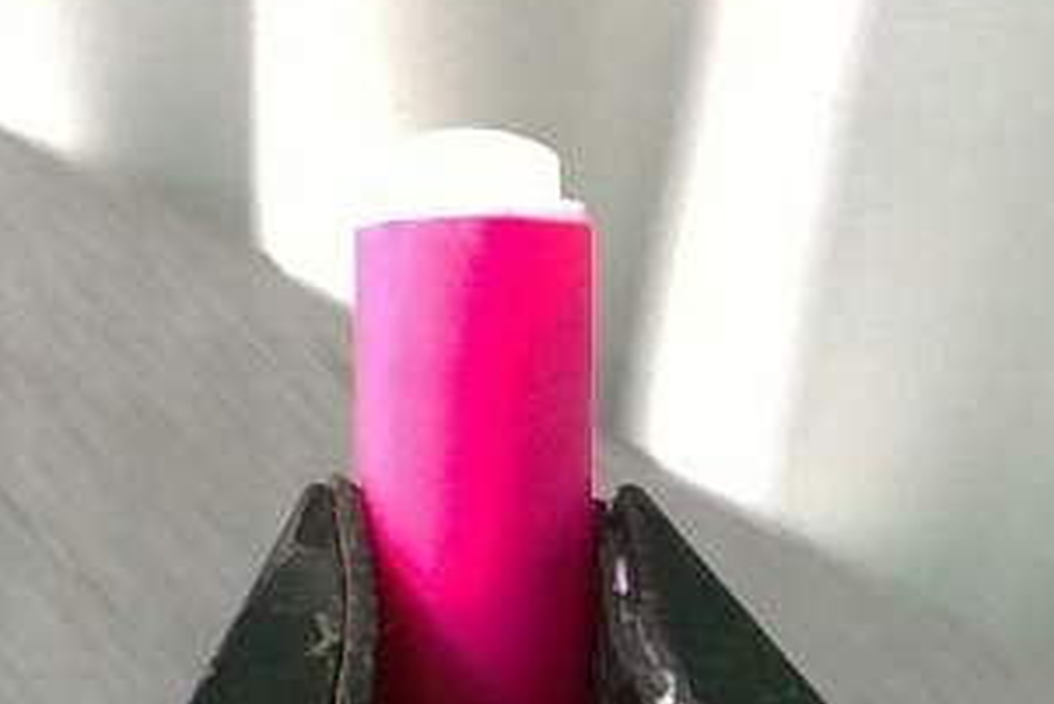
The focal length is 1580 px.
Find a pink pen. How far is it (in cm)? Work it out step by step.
Location: (474, 246)
Endpoints: (376, 572), (593, 572)
Size in pixels = 593 - 376 = 217 px
True size ≈ 1.3 cm
Distance = focal length * true size / size in pixels = 1580 * 1.3 / 217 = 9.5 cm
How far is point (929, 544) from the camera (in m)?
0.417
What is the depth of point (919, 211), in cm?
37.1
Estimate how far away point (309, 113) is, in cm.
47.9
